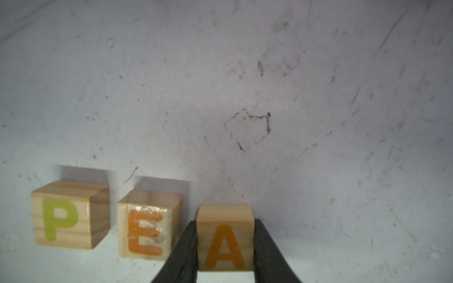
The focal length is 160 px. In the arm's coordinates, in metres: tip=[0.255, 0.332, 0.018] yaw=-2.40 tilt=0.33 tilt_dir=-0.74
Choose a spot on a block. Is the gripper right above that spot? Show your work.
Block: at (224, 240)
Where the gripper would land: (224, 228)
Error right in the image ≈ 0.000 m
Error up in the image ≈ 0.001 m
Image right, in the arm's axes = (cos(yaw), sin(yaw)) = (cos(-2.40), sin(-2.40)) = (-0.737, -0.675)
Image up, in the arm's axes = (-sin(yaw), cos(yaw)) = (0.675, -0.737)
Move = error right × image right + error up × image up = 0.000 × (-0.737, -0.675) + 0.001 × (0.675, -0.737) = (0.001, -0.001) m
Target = tip + move = (0.255, 0.332) + (0.001, -0.001) = (0.256, 0.331) m
Length of the move = √(0.001² + (-0.001)²) = 0.001 m
Lined up (within 0.02 m)? 0.001 < 0.02, so yes
